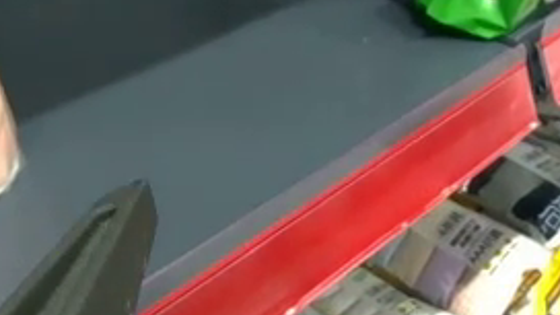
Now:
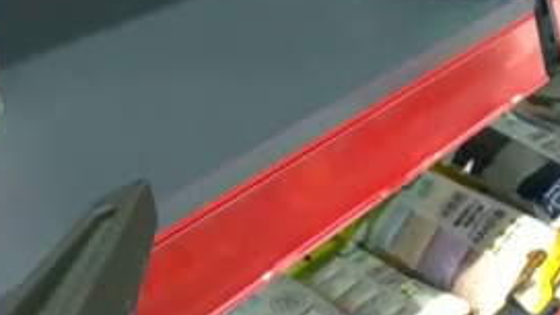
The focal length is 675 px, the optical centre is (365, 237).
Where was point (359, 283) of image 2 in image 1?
[358, 301]
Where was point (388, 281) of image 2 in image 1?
[386, 299]
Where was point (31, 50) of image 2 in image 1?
[50, 103]
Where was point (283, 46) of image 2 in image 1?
[287, 99]
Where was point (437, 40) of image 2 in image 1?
[433, 93]
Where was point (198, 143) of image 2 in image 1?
[210, 200]
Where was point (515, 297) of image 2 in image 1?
out of view
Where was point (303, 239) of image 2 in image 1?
[308, 288]
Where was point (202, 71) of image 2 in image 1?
[212, 124]
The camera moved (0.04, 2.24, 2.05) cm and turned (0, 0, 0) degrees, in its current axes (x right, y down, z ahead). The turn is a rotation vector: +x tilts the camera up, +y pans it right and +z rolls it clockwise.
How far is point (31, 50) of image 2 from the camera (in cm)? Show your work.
In image 1: (50, 103)
Lens distortion: small
Without the rotation = (50, 103) rotated by (0, 0, 0) degrees = (50, 103)
Parallax in y = 103 - 50 = 53 px
Pixels from centre = 103 - 237 = -134 px
Depth = (focal length * move down - pixels from centre * move ahead) / parallax = (675 * 2.24 - (-134) * 2.05) / 53 = (1512 - (-274.7)) / 53 = 1786.7 / 53 = 33.7 cm
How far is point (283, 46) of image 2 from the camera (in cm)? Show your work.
In image 1: (287, 99)
Lens distortion: small
Without the rotation = (287, 99) rotated by (0, 0, 0) degrees = (287, 99)
Parallax in y = 99 - 46 = 53 px
Pixels from centre = 99 - 237 = -138 px
Depth = (focal length * move down - pixels from centre * move ahead) / parallax = (675 * 2.24 - (-138) * 2.05) / 53 = (1512 - (-282.9)) / 53 = 1794.9 / 53 = 33.9 cm
